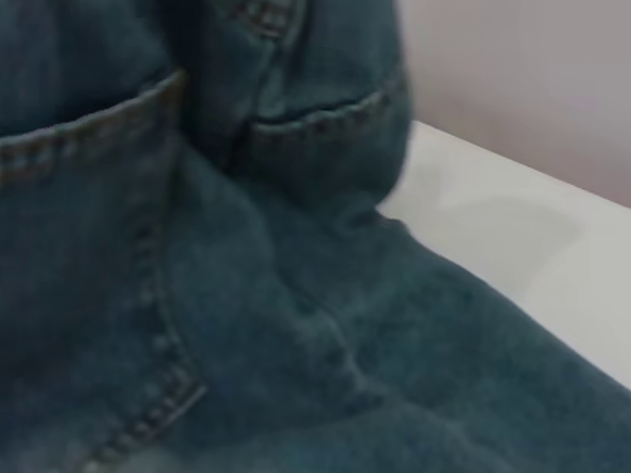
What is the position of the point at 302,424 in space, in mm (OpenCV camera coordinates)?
(-4, 55, 261)

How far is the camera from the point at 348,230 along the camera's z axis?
32.8cm

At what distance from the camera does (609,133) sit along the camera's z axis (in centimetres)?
39.3

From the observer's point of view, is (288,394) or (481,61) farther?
(481,61)

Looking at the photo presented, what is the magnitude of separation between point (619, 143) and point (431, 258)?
0.400ft

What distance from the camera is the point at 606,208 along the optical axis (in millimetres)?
373

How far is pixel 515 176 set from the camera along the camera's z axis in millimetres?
400

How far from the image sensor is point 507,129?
0.442 meters

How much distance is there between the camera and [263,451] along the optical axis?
0.824ft

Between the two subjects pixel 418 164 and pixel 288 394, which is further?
pixel 418 164

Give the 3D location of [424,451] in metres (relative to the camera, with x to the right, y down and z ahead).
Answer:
(0.030, 0.060, 0.250)

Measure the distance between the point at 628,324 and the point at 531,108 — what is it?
0.478 ft

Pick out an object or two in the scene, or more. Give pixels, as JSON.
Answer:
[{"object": "patch pocket", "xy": [2, 336]}]

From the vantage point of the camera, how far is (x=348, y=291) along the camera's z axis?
12.05 inches

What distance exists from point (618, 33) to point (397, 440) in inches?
8.14

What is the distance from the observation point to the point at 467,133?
46.5cm

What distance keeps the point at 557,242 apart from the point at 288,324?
0.427 ft
